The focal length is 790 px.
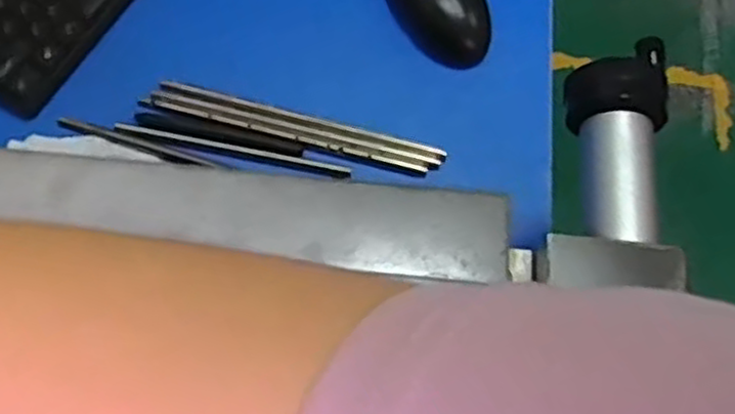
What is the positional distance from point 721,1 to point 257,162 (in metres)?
1.016

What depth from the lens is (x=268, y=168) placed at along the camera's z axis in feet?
1.803

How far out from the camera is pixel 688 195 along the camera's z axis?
1307mm

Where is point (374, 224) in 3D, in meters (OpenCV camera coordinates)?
(0.002, 0.007, 0.324)

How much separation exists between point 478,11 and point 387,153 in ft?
0.416

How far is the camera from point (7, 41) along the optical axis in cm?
56.3

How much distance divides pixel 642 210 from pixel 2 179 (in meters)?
0.286

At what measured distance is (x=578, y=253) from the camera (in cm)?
35.6

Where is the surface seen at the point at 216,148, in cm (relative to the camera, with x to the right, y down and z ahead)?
(-10.8, -4.3, 55.5)

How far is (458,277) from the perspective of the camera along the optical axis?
0.313 m

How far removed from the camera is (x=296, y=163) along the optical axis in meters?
0.552

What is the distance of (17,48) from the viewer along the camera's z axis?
1.802 ft

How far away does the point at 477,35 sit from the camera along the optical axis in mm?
571

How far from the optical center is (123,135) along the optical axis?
0.555 metres

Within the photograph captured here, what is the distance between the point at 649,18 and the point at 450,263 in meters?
1.181

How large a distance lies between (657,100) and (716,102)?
3.008 ft

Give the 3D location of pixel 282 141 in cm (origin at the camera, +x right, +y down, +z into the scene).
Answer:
(-6.2, -4.7, 55.5)
